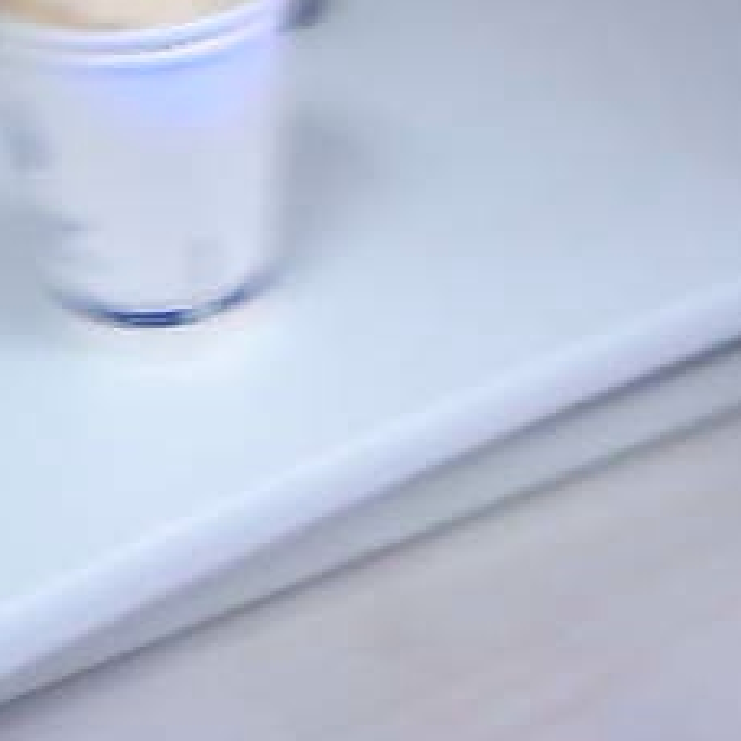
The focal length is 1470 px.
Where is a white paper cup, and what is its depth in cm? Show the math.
Position in the image: (144, 131)
Edges: (11, 152), (284, 108)
Size in pixels = sqrt((284 - 11)**2 + (152 - 108)**2) = 277 px
Actual size ~ 6.5 cm
Distance = focal length * actual size / size in pixels = 1470 * 6.5 / 277 = 34.5 cm
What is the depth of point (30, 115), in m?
0.33
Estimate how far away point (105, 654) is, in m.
0.35
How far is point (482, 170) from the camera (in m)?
0.43
